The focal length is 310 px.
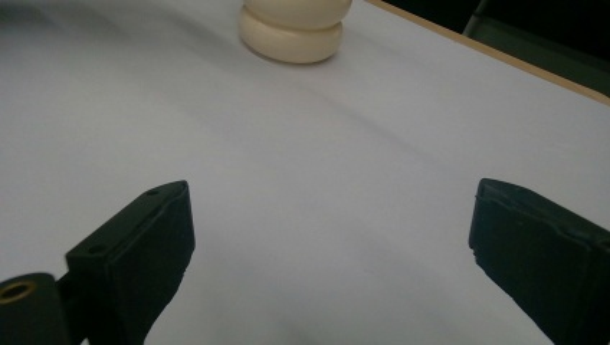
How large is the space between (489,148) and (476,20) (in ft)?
4.851

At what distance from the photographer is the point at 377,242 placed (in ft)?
0.570

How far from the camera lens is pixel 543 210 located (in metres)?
0.071

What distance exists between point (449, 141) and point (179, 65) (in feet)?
0.756

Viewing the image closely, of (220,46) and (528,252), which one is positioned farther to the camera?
(220,46)

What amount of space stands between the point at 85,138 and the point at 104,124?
0.052 feet

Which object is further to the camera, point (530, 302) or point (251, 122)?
point (251, 122)

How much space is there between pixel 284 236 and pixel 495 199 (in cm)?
10.8

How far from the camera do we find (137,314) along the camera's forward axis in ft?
0.212

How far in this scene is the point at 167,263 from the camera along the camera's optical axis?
76 mm

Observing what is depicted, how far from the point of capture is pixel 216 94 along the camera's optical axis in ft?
0.789

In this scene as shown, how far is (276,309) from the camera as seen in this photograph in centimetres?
14.0

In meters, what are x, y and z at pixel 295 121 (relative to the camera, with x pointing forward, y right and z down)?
(0.235, -0.007, -0.038)

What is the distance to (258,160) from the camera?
20.0 centimetres

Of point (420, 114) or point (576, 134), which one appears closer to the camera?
point (420, 114)

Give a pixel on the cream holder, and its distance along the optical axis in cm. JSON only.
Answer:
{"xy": [292, 28], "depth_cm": 26.6}

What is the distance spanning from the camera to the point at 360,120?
0.250 m

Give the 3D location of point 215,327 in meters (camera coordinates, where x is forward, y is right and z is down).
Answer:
(0.130, -0.037, 0.065)
